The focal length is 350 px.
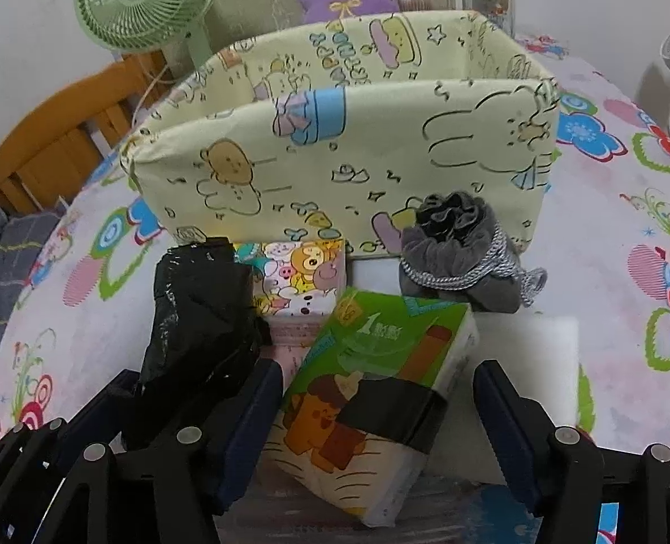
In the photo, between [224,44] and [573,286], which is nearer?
[573,286]

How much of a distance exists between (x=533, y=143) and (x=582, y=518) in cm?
12.6

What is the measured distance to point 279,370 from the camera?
111mm

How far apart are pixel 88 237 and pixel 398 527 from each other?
0.359m

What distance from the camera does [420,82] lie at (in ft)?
0.345

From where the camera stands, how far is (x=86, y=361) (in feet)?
0.640

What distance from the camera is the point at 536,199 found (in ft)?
0.445

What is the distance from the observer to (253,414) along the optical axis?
0.290 feet

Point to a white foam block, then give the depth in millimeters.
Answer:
(527, 342), 118 millimeters

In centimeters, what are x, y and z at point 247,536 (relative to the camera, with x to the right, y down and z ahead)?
(-4.2, 11.3, 11.5)

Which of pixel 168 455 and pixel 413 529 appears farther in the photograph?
pixel 413 529

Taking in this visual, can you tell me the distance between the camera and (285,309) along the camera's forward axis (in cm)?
14.1

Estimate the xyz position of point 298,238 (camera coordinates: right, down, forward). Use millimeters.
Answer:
(-18, -17, 173)

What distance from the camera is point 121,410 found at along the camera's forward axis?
10.7 centimetres

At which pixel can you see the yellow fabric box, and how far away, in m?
(352, 156), 0.131 m

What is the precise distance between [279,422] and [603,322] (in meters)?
0.154

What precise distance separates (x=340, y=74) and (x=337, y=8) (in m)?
0.263

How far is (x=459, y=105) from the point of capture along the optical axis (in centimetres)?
10.6

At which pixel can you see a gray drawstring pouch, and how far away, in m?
[459,257], 0.118 m

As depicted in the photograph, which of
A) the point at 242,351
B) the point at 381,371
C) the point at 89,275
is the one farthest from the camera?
the point at 89,275

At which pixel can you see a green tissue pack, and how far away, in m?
(380, 399), 0.094 m
